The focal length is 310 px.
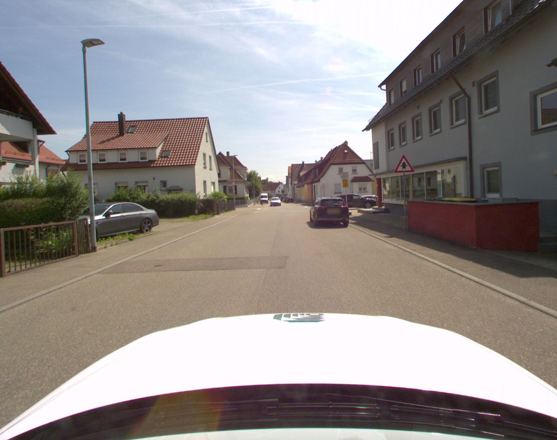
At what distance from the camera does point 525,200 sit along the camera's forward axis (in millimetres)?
9707

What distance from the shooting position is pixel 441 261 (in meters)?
6.83

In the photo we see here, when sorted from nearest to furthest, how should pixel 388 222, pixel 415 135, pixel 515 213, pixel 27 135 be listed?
pixel 515 213 < pixel 388 222 < pixel 415 135 < pixel 27 135

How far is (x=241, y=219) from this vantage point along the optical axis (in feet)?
73.4

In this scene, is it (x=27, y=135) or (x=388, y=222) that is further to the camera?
(x=27, y=135)

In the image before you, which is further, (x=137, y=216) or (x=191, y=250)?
(x=137, y=216)

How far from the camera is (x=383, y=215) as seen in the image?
1953cm

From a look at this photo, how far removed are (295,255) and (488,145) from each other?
8853mm

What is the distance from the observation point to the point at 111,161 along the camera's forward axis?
1083 inches

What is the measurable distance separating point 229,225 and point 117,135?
18.9 meters

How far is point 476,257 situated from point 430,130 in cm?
1042

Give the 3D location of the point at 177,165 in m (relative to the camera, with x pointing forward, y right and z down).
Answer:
(26.74, -8.59, -4.63)

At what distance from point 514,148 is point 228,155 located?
55488mm

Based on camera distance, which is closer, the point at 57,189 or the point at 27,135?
the point at 57,189

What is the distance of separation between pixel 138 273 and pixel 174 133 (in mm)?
25766

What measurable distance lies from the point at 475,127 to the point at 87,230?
14.3m

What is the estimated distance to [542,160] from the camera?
8.94 meters

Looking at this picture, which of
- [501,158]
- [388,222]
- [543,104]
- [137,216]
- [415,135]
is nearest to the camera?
[543,104]

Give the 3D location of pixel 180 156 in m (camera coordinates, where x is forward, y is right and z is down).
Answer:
(27.61, -8.61, -5.65)

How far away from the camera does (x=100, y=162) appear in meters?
27.5

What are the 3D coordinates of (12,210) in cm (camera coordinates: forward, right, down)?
(970, -792, -32)

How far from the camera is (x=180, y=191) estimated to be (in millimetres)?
27638

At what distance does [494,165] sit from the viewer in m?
11.0
